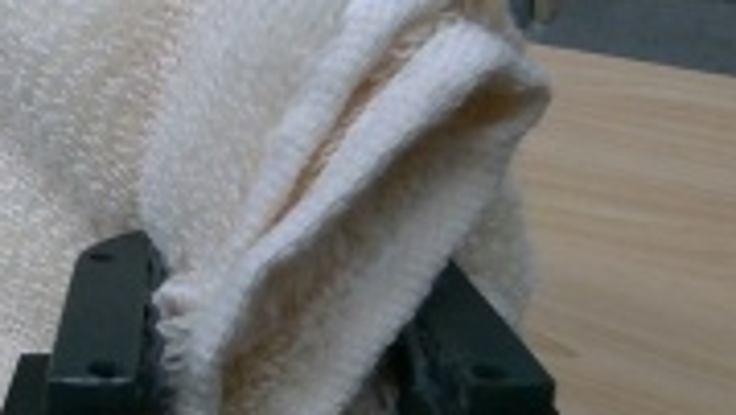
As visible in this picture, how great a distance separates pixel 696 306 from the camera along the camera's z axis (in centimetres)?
35.6

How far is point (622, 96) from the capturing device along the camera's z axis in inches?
18.03

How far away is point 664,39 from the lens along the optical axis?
4.950 feet

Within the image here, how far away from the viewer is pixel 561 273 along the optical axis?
14.72 inches

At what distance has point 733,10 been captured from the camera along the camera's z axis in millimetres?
1548
